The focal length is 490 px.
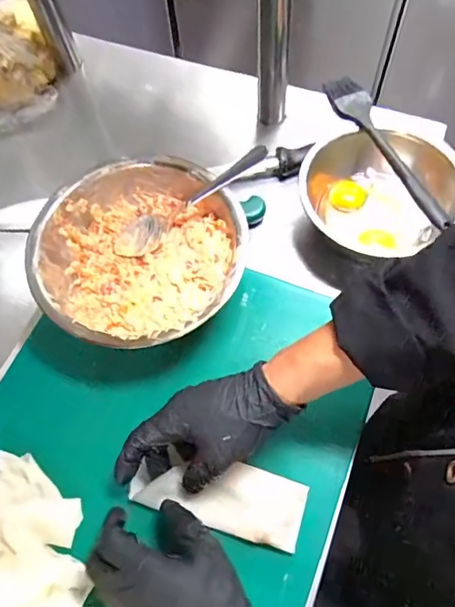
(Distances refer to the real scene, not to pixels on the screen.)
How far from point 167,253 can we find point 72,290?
4.19 inches

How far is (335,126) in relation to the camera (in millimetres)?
651

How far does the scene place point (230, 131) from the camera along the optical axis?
77.2 cm

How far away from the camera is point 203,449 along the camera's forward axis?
1.264 ft

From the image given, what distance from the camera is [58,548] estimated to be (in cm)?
42.1

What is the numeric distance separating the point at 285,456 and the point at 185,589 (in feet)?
0.471

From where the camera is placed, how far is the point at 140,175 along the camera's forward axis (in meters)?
0.535

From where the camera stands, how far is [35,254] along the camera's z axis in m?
0.481

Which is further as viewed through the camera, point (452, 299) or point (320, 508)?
point (320, 508)

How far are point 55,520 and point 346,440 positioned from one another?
26.9 centimetres

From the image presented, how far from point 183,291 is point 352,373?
0.646 ft

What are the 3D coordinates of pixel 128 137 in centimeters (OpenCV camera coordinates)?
(-16.4, -27.4, 81.1)

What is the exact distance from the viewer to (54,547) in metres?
0.420

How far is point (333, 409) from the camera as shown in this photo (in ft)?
1.473

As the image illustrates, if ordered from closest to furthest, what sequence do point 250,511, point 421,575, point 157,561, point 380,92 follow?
1. point 421,575
2. point 157,561
3. point 250,511
4. point 380,92

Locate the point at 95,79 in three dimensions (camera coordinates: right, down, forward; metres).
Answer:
(-0.200, -0.340, 0.746)

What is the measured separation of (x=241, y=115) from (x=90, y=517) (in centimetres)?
58.7

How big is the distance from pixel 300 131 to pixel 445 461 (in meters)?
0.490

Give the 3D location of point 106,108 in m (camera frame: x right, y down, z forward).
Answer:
(-0.192, -0.309, 0.779)

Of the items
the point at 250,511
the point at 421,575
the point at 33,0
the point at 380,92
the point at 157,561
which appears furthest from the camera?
the point at 380,92

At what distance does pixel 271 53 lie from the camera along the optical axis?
586mm

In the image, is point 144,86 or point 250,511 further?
point 144,86

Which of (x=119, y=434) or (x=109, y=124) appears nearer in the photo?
(x=119, y=434)
